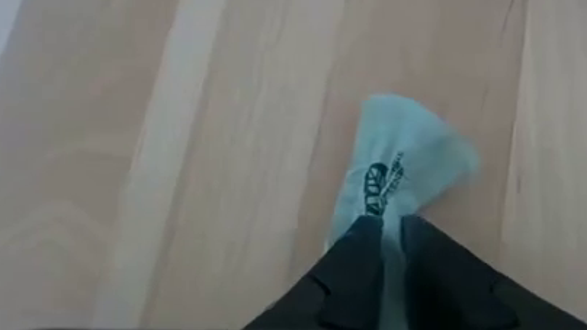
Prompt: In the actual world, pixel (525, 192) is how far from pixel (82, 198)?
Response: 10.8 centimeters

Prompt: Find the distance between pixel (435, 224) and the camera.
Response: 10.0 centimeters

Prompt: Say whether pixel (173, 32) is located less than 30 centimeters from the camera that shot this.
Response: Yep

Prompt: What is the Euclidean distance between pixel (435, 224) and pixel (173, 32)?
Response: 8.5 centimeters

Prompt: Between pixel (496, 217) and pixel (82, 198), how much farther out is the latter?
Response: 2.3 centimeters

Prompt: Between pixel (215, 196) and pixel (496, 217), how far is it?
Response: 6.6 centimeters

Prompt: Please report the distance between the lens and pixel (215, 196).
Response: 11.8 centimeters

